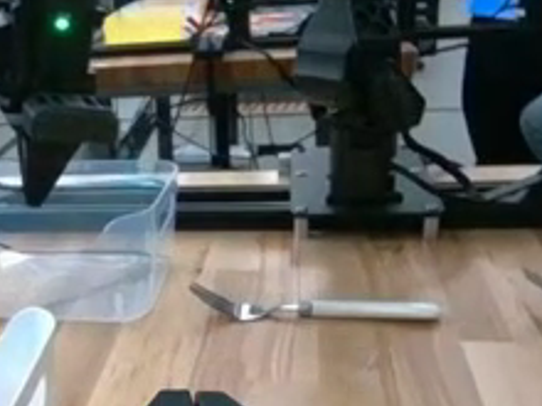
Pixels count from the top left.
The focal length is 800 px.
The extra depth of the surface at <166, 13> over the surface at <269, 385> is one hundred sixty-five centimetres.
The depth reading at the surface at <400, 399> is forty-six centimetres.
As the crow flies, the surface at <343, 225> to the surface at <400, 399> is twenty-seven centimetres.
